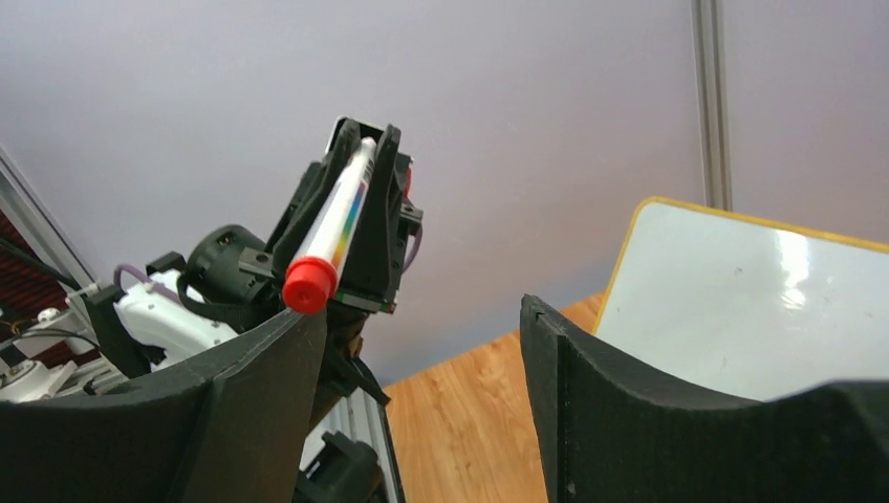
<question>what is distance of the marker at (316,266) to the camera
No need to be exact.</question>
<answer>about 9 centimetres</answer>
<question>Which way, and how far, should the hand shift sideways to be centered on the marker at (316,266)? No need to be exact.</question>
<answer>left 2 centimetres</answer>
